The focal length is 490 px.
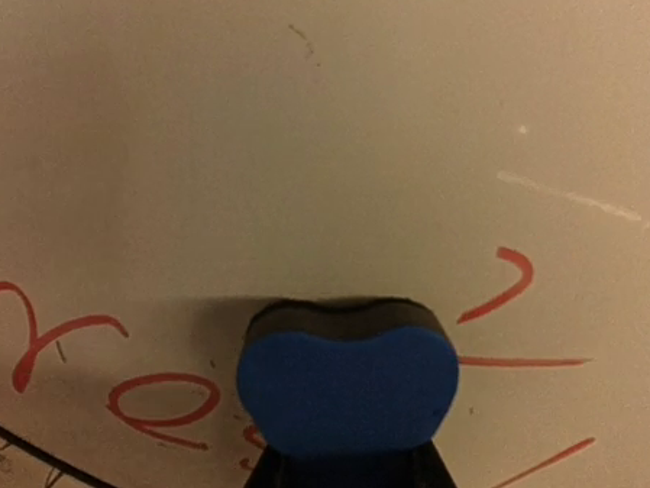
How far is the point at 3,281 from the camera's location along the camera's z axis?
10.2 cm

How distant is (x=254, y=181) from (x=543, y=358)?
72 millimetres

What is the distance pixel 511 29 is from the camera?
0.070 metres

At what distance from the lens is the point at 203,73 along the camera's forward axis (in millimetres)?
77

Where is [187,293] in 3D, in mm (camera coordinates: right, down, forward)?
(-28, 10, 98)

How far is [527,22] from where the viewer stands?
0.069m

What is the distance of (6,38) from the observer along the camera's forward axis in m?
0.075

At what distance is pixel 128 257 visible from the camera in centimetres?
9.5

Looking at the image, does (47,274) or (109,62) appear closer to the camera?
(109,62)

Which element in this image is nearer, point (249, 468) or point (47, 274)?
point (47, 274)

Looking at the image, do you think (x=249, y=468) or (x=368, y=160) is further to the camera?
(x=249, y=468)

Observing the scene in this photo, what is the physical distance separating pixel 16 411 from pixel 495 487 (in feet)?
0.469

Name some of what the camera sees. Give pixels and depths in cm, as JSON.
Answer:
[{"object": "blue eraser", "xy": [343, 387], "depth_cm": 8.1}]

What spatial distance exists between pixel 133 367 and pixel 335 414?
0.054 meters

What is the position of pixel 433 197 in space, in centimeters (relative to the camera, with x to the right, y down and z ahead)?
(1.9, -0.8, 8.4)

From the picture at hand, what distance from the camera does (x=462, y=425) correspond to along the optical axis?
0.110m

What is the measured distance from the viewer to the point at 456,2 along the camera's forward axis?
69 millimetres

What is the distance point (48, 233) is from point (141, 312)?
2.6cm
